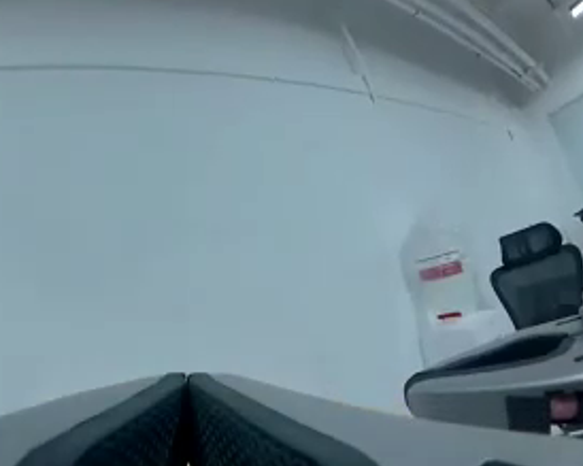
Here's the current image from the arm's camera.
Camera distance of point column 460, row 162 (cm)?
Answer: approximately 224.6 cm
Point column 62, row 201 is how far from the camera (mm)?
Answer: approximately 765 mm
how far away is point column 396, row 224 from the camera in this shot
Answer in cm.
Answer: approximately 158.6 cm
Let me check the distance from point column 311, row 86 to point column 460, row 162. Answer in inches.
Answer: approximately 50.3 in
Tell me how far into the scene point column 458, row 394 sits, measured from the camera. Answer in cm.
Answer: approximately 14.8 cm
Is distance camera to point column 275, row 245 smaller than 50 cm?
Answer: no
